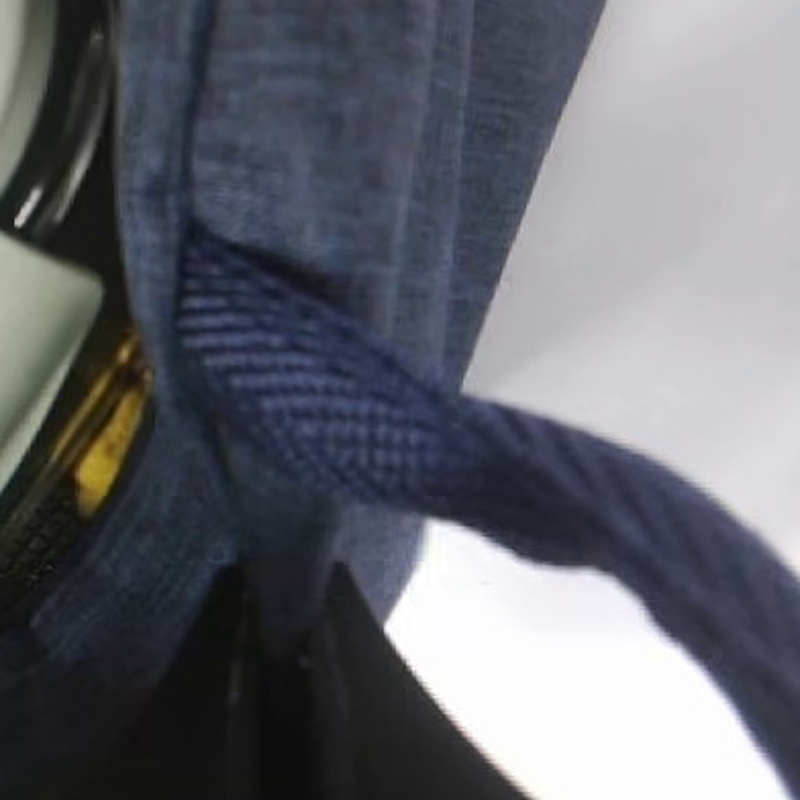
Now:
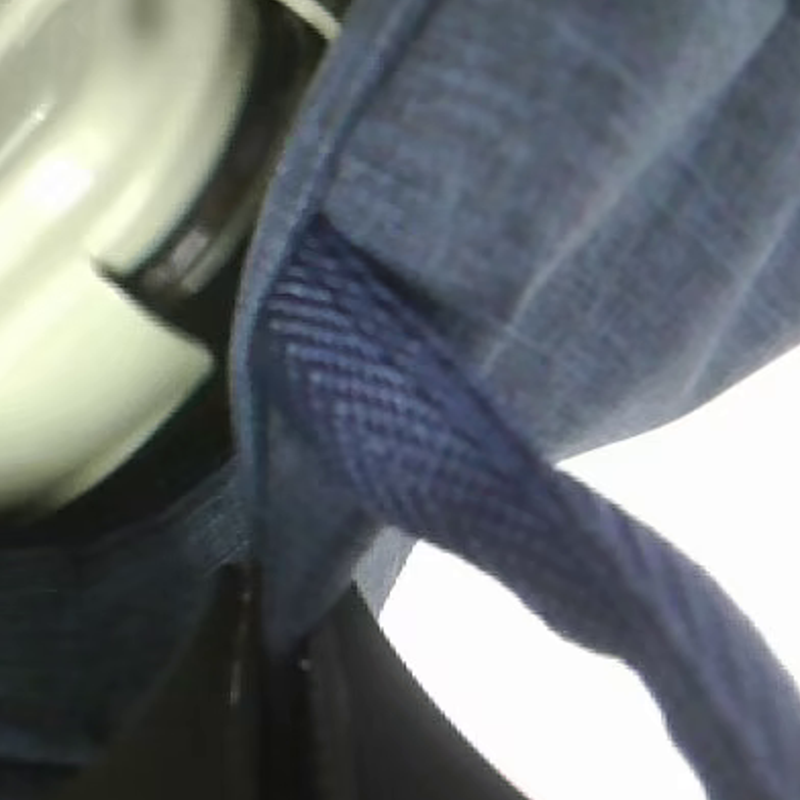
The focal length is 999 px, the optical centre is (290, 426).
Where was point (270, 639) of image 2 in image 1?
on the gripper
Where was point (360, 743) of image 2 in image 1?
on the gripper
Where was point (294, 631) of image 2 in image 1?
on the gripper
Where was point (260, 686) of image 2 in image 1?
on the gripper
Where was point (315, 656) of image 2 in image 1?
on the gripper
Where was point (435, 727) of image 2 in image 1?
on the gripper
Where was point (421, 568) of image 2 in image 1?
out of view
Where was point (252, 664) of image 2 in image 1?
on the gripper
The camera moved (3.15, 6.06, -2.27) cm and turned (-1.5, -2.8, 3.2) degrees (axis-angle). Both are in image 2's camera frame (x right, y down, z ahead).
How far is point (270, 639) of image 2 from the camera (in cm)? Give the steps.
Match in image 1: it moves with the camera, so can't triangulate
Depth ≈ 10.0 cm
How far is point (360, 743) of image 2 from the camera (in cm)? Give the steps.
Match in image 1: it moves with the camera, so can't triangulate
Depth ≈ 8.0 cm
